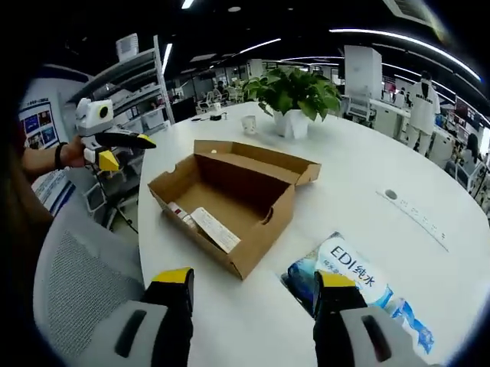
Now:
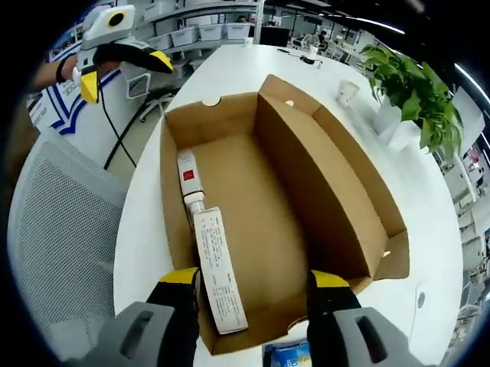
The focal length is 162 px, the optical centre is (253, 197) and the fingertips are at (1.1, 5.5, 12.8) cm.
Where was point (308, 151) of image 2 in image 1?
[237, 165]
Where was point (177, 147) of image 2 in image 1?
[166, 203]
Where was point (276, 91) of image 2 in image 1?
[203, 148]
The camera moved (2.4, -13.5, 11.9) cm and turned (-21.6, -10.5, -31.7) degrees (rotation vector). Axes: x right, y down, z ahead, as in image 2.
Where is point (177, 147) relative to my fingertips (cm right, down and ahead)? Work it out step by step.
Match in image 1: (166, 203)
Lens distortion: significant, but it mostly cancels in the depth
Without the rotation = (166, 203) rotated by (21.6, 10.5, 31.7) degrees = (220, 103)
Parallax in y = 103 - 147 = -44 px
Pixels from centre = 103 - 197 = -94 px
Depth = (focal length × move down - pixels from centre × move ahead) / parallax = (162 × (-13.5) - (-94) × 11.9) / (-44) = (-2187 - (-1118.6)) / (-44) = -1068.4 / (-44) = 24.3 cm
Right of the camera ≈ -12.9 cm
Down from the camera ≈ -8.4 cm
Offset = (right, down, depth) - fingertips = (-12.9, -8.4, 24.3) - (1.1, 5.5, 12.8) = (-14.0, -13.9, 11.5) cm
Between the fingers? no
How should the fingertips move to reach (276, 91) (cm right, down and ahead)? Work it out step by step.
Match in image 1: (203, 148)
Lens distortion: too large to triangulate
Estimated depth ≈ 23.0 cm
Right of the camera ≈ 3.8 cm
Down from the camera ≈ -18.0 cm
Offset = (right, down, depth) - fingertips = (3.8, -18.0, 23.0) - (1.1, 5.5, 12.8) = (2.7, -23.5, 10.2) cm
Between the fingers? no
